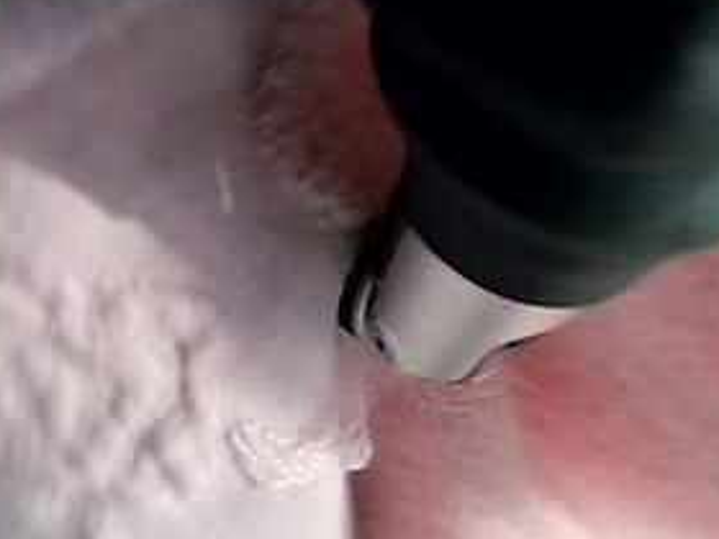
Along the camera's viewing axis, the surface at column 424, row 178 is 0.082 m out.
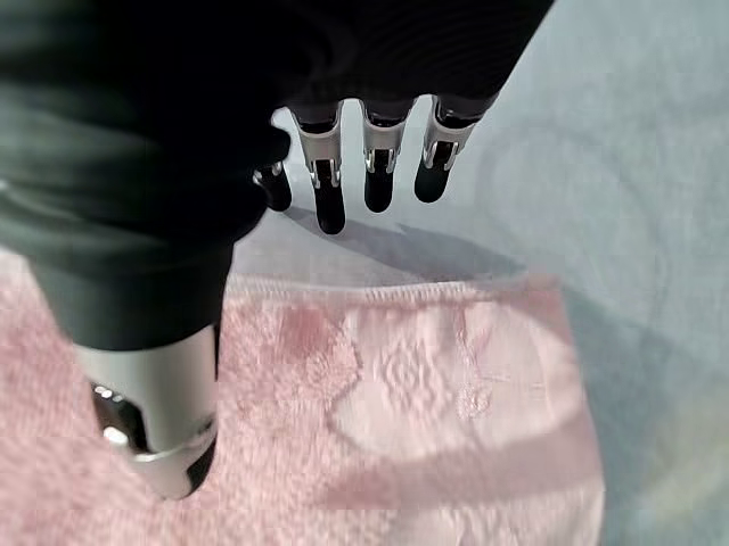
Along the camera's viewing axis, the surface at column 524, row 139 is 0.222 m out.
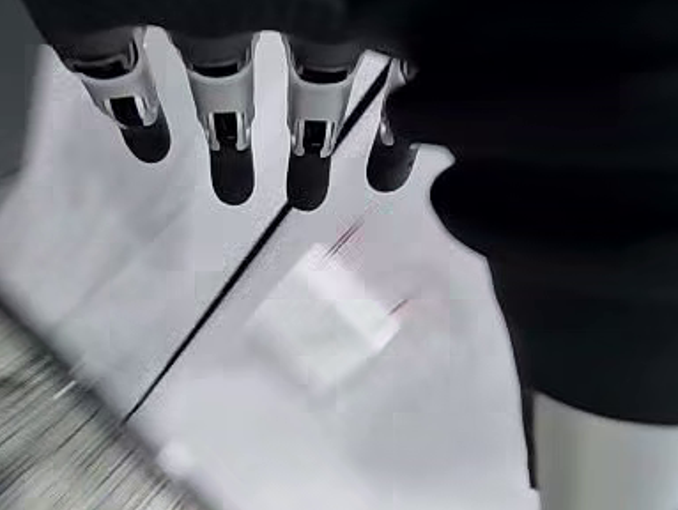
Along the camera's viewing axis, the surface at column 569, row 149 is 0.062 m out.
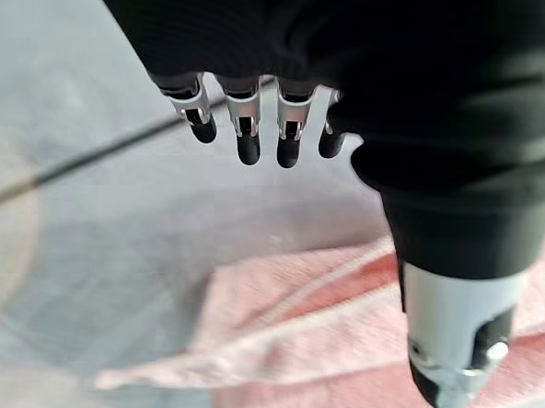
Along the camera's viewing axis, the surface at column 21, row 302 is 0.323 m out.
